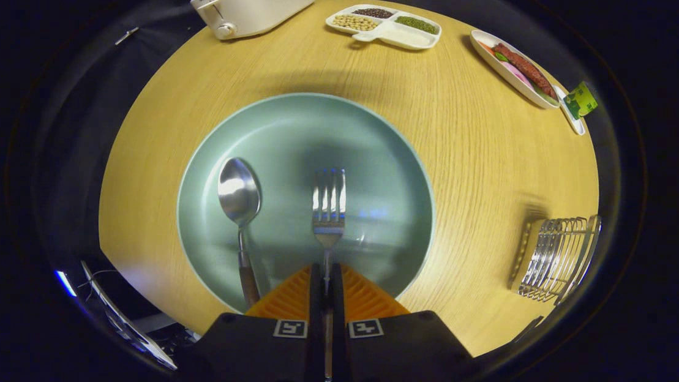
Is the spot at x=401, y=261 in front of the round green plate @ x=299, y=126, as seen from the camera? Yes.
What distance is the spot at x=294, y=176 from the camera at? (Unit: cm) About 15.8 centimeters from the camera.
Depth reading at the spoon @ x=240, y=206? (Unit: cm) Its depth is about 15.0 centimeters.
depth of the wooden table @ x=471, y=163
(Unit: cm) About 15.8 centimeters from the camera.
The spot at x=456, y=179 vs the spot at x=244, y=91: is the first one farther from the camera? No.
